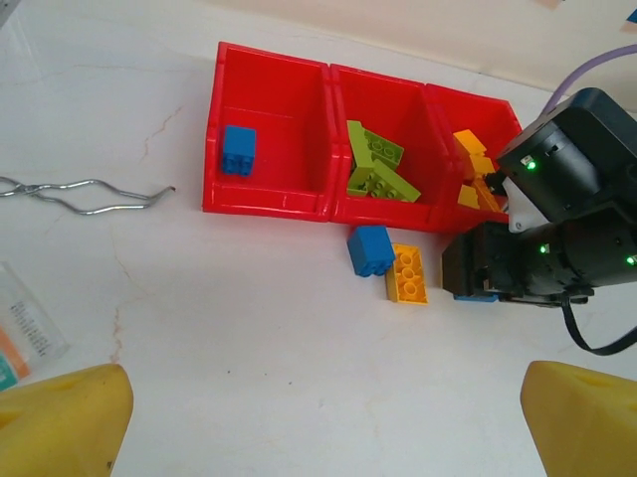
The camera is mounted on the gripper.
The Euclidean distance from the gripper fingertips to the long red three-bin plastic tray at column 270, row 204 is 0.283 meters.
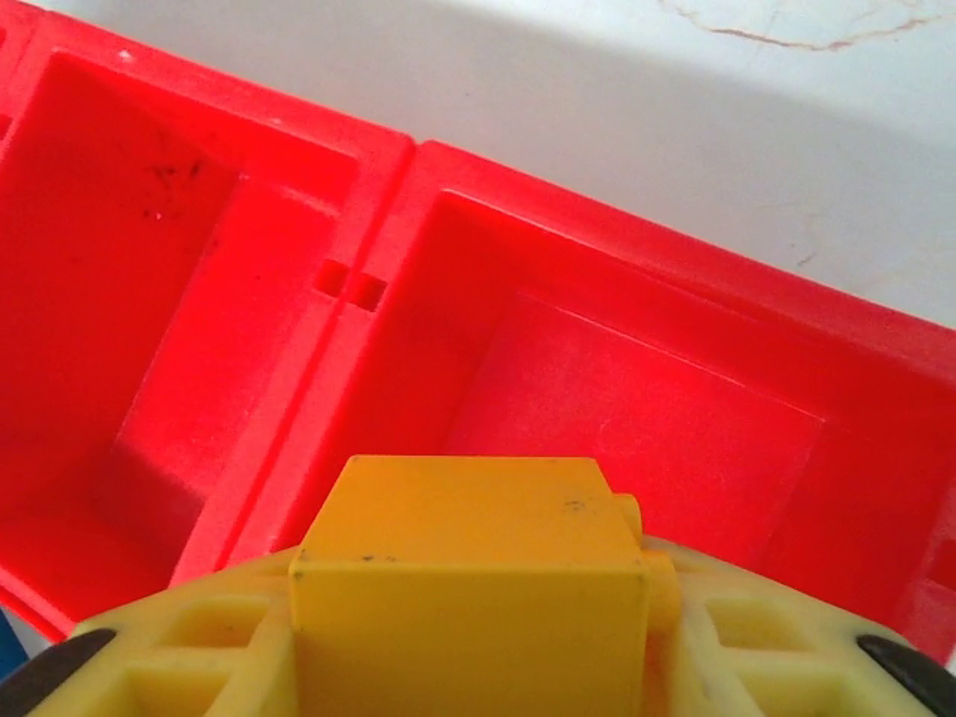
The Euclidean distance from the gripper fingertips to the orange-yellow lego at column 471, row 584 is 0.036 meters.
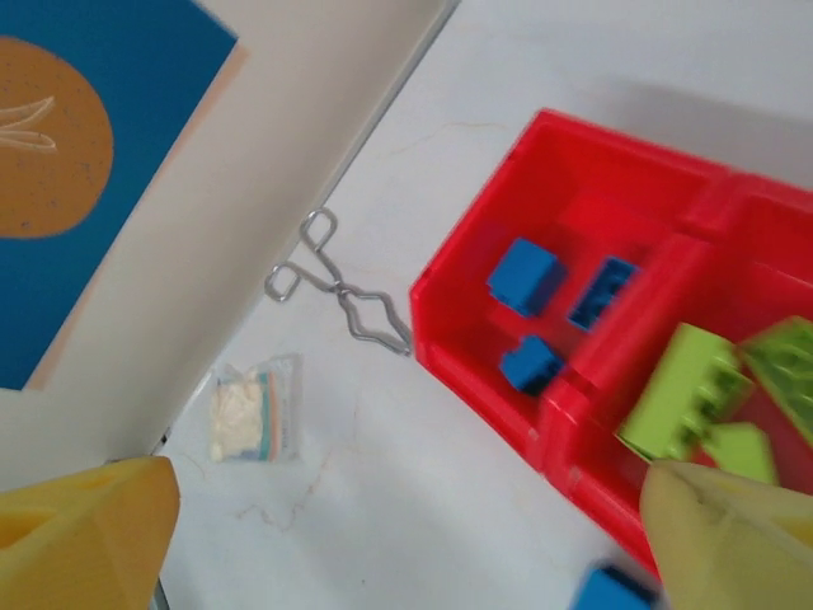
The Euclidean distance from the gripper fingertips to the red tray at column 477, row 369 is 0.232 meters.
